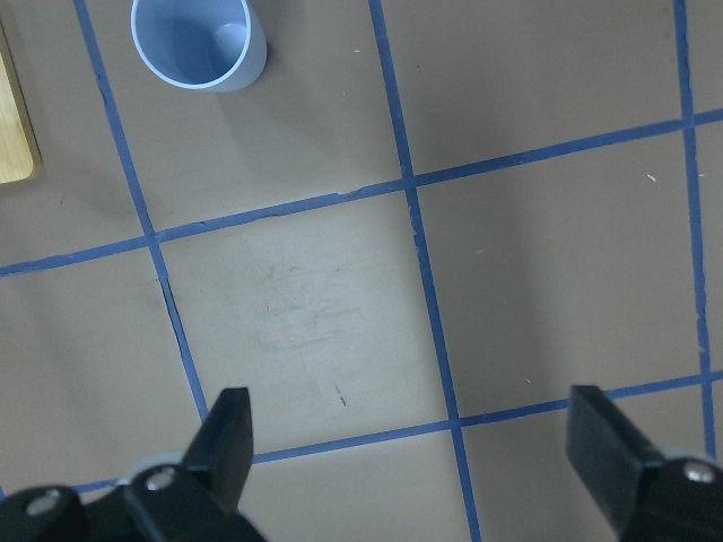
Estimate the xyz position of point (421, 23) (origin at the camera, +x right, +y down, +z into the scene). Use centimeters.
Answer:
(4.2, -20.1, 43.2)

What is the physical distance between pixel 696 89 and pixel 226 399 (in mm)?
469

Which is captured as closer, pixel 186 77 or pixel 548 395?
pixel 186 77

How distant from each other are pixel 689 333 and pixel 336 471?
362 millimetres

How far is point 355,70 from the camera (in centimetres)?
44.2

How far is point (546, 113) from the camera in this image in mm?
445

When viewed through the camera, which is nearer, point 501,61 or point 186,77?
point 186,77

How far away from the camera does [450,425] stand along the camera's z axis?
1.690 feet

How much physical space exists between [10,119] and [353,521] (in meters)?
0.494

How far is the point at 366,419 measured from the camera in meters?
0.516

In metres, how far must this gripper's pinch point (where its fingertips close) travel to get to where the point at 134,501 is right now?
0.085

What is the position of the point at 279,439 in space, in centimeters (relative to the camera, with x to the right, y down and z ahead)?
(-9.0, 16.9, 52.4)

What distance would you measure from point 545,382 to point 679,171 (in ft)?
0.727

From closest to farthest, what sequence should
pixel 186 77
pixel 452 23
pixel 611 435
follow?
pixel 611 435, pixel 186 77, pixel 452 23

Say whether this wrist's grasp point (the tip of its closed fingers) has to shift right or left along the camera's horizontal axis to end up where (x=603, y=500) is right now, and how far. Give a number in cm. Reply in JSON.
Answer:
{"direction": "right", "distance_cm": 4.2}

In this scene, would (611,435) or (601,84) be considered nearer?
(611,435)

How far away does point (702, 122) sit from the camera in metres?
0.443

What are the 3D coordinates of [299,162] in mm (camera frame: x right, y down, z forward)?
(-62, -93, 461)

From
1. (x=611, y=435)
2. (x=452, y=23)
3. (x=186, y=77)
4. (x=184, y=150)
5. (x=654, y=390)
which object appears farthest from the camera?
(x=654, y=390)

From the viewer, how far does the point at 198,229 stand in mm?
477

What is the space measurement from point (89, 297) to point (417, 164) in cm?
32.8

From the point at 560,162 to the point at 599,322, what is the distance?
0.152 metres

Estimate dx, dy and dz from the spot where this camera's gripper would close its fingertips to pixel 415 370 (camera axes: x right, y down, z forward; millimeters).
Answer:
(31, 58, 344)

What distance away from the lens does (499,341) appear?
49.4 cm

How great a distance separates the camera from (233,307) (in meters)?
0.494

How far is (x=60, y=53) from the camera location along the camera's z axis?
44.5cm

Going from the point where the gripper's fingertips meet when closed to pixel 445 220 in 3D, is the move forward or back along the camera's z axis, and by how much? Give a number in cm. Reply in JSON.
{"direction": "forward", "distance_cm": 31.0}
